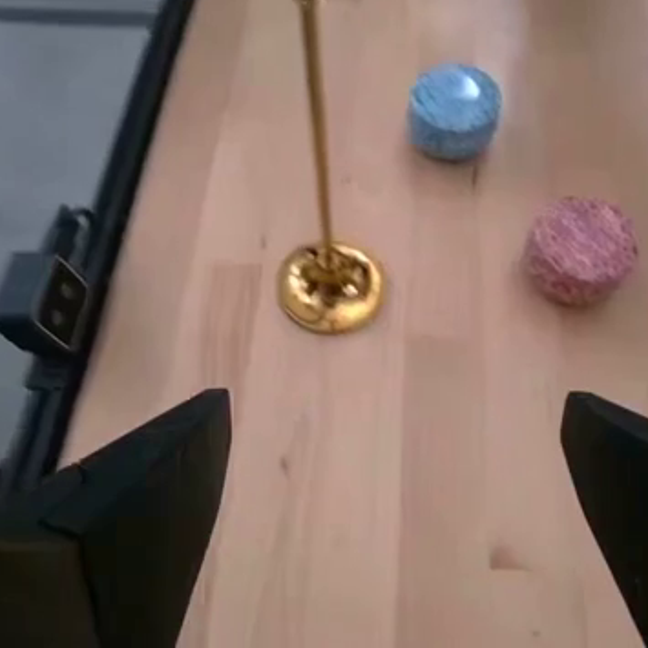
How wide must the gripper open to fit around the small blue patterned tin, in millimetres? 59 mm
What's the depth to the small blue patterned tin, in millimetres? 391 mm
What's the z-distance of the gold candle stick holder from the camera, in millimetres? 369 mm
